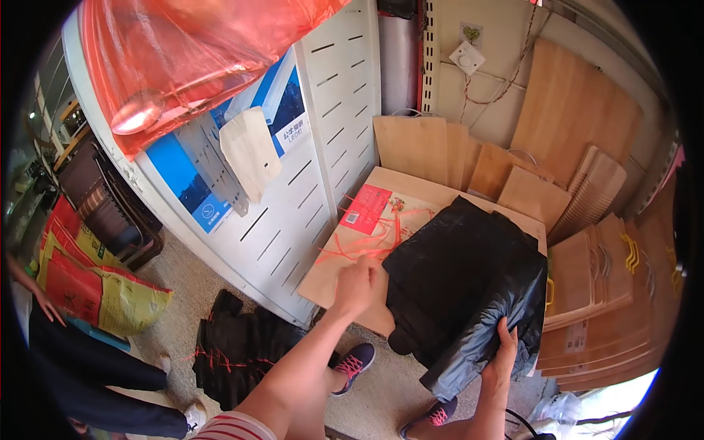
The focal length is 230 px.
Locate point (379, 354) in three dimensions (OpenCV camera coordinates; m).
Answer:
(0.124, 0.520, 0.745)

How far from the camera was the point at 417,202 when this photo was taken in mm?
675

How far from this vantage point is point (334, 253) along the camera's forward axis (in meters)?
0.58

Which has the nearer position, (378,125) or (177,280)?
(378,125)

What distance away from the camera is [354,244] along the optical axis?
0.60 meters

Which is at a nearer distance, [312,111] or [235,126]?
[235,126]

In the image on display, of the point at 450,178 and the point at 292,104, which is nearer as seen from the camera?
the point at 292,104

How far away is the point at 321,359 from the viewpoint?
0.33 m

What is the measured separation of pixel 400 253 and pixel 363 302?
18.8 centimetres

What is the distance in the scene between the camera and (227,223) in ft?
1.15

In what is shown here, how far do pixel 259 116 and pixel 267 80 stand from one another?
0.07 metres

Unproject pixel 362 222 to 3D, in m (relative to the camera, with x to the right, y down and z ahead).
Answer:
(0.044, 0.011, 0.650)

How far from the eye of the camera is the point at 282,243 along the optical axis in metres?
0.53

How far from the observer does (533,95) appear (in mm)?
423

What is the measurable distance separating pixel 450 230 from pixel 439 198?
16.2 centimetres

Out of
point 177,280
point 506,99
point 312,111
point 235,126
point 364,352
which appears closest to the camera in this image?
point 235,126

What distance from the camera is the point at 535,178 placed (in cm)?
52.3

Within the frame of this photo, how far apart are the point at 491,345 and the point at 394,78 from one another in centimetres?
80.2

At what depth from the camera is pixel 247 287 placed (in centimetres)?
41.7

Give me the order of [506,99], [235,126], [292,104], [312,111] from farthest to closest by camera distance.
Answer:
1. [506,99]
2. [312,111]
3. [292,104]
4. [235,126]

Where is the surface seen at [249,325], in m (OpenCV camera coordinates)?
(-0.322, 0.350, 0.633)

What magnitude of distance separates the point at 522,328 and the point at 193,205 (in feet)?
2.35

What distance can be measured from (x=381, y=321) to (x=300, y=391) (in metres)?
0.25
